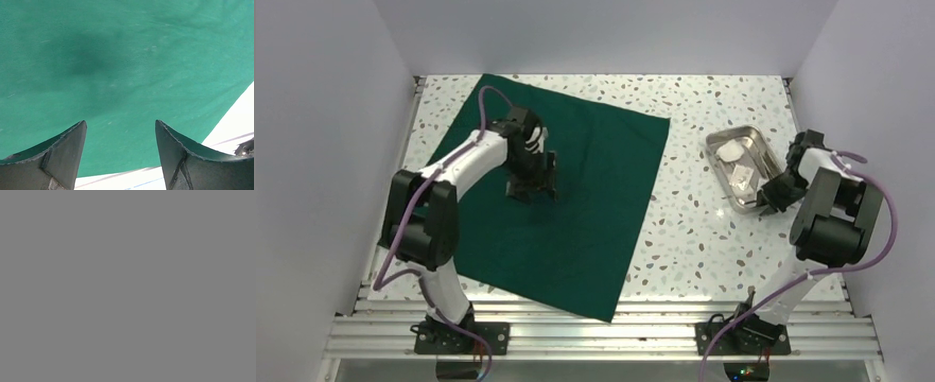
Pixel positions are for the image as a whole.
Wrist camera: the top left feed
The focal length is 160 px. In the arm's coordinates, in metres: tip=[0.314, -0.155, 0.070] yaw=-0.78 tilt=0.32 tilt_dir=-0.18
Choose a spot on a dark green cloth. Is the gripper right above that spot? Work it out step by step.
Dark green cloth: at (119, 59)
Going straight down, the gripper lands at: (110, 89)
Error right in the picture: about 0.012 m
Error up in the picture: about 0.037 m
Picture right, in the arm's axes = (cos(yaw), sin(yaw)) = (cos(-0.78), sin(-0.78)) = (0.711, -0.703)
Picture up, in the arm's axes = (-sin(yaw), cos(yaw)) = (0.703, 0.711)
Move = error right * picture right + error up * picture up = 0.012 * (0.711, -0.703) + 0.037 * (0.703, 0.711) = (0.035, 0.018) m
Goal = tip + move = (0.314, -0.155) + (0.035, 0.018) = (0.349, -0.137) m
Distance to move = sqrt(0.035^2 + 0.018^2) = 0.039 m
Lined up (within 0.02 m)? 0.039 >= 0.02, so no
